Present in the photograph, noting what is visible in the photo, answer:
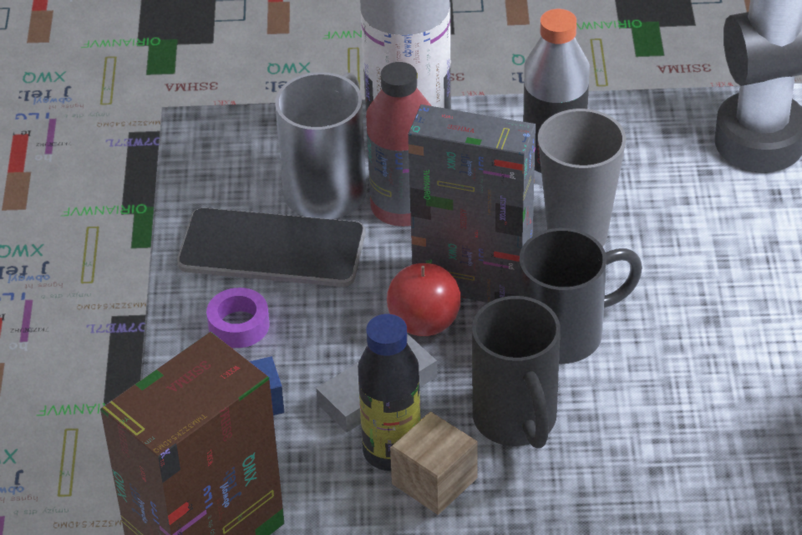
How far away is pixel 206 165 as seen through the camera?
6.277 feet

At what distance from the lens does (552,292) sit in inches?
66.13

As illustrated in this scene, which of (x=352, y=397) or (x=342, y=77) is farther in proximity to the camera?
(x=342, y=77)

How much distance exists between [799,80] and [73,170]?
1.142 meters

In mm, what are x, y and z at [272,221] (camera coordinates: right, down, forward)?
(-110, -39, 1849)

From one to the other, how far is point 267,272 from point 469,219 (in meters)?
0.192

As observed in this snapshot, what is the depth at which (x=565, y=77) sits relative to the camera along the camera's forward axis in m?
1.797

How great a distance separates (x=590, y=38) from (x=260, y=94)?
0.542 m

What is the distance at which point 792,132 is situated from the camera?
1872 mm

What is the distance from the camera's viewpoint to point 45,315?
3065mm

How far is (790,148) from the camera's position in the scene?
1871mm

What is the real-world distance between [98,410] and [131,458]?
1456 millimetres

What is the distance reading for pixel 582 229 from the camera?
179.5cm

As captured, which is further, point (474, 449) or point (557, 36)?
point (557, 36)

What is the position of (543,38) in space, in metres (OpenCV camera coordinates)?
(0.119, -0.190, 1.787)

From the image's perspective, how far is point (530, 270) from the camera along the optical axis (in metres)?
1.738

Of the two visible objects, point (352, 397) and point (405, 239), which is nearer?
point (352, 397)
